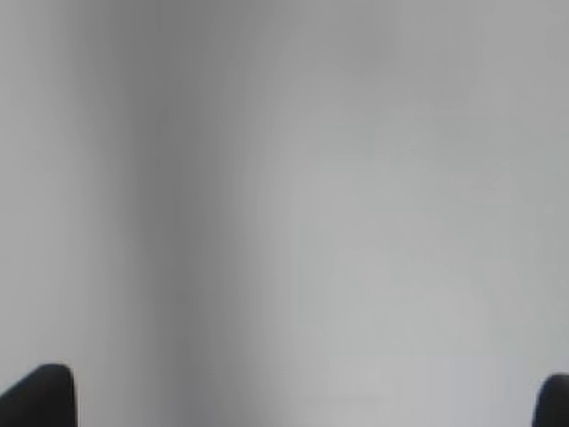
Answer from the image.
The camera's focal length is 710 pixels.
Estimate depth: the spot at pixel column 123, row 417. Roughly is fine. 0.33 m, roughly.
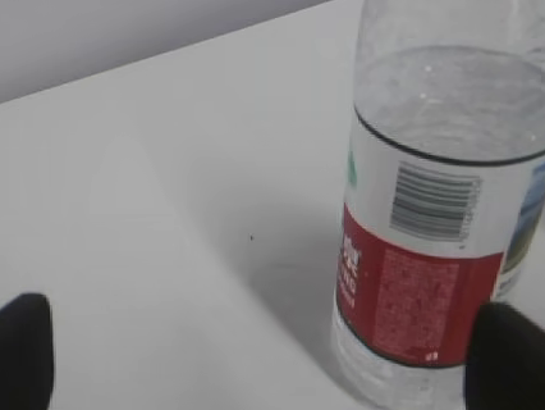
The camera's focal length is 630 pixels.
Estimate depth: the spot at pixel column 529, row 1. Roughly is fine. 0.16 m, roughly.
